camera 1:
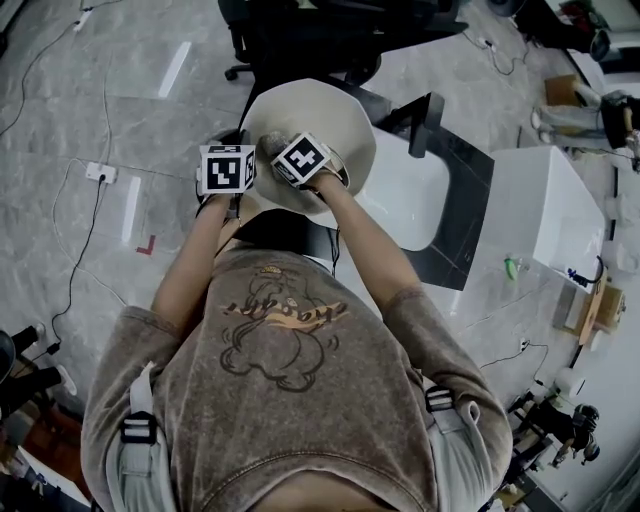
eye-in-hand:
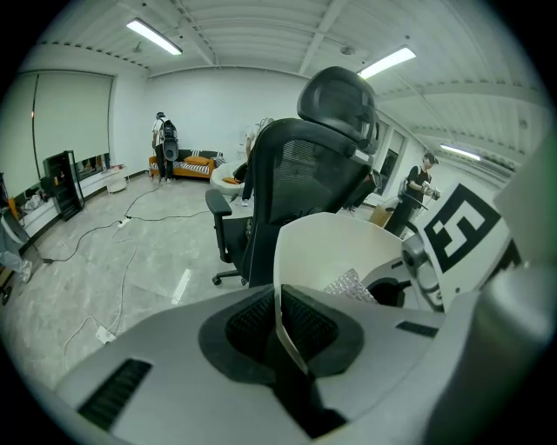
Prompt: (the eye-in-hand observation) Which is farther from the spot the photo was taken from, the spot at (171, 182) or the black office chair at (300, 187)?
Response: the spot at (171, 182)

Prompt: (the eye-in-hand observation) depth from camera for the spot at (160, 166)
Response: approximately 2.19 metres

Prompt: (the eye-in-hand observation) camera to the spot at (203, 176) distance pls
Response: approximately 2.54 metres

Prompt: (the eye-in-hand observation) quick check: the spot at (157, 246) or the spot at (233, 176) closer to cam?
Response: the spot at (157, 246)

